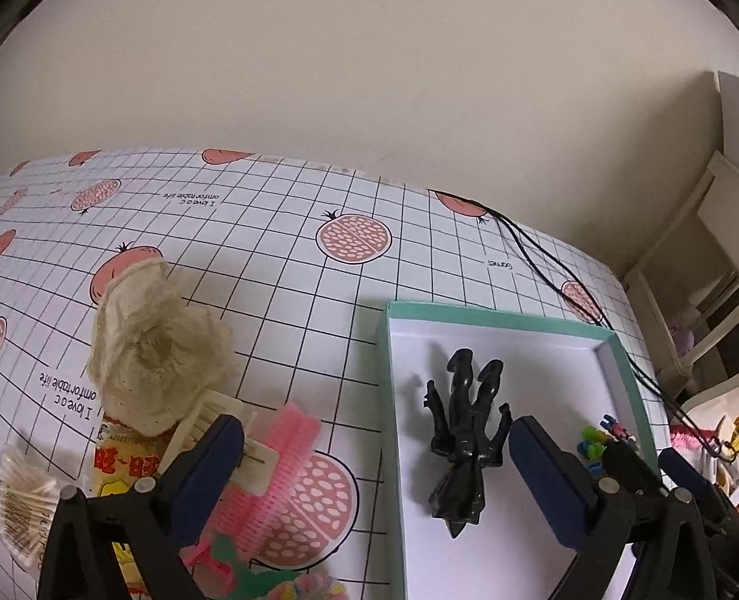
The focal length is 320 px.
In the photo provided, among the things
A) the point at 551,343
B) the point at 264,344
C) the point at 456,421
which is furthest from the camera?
the point at 551,343

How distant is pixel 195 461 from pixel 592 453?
23.4cm

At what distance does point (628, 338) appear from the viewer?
0.279 meters

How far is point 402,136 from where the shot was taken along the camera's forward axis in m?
0.351

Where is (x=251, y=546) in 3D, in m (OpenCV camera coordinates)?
(-0.053, 0.106, 0.099)

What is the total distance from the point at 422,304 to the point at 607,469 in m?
0.150

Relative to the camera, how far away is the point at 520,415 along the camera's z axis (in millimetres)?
187

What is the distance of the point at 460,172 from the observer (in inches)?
14.77

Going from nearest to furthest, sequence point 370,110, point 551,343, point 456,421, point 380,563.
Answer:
point 380,563, point 456,421, point 551,343, point 370,110

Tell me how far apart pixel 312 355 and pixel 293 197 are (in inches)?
6.87

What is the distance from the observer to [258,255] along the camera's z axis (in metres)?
0.235

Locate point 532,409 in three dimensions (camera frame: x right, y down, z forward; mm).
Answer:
(116, 76, 192)

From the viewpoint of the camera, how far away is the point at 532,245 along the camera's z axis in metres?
0.336

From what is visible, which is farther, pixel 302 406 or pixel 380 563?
pixel 302 406

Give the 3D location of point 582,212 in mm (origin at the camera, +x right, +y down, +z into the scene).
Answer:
(313, -138, 377)

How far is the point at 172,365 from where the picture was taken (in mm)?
138

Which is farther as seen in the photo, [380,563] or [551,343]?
[551,343]

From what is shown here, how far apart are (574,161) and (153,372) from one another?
487 millimetres

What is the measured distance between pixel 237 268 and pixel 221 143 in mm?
255

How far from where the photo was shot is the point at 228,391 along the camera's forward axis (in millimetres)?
163

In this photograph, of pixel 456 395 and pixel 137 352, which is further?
pixel 456 395

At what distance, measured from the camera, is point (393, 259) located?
0.262 metres

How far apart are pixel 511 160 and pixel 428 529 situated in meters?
0.403
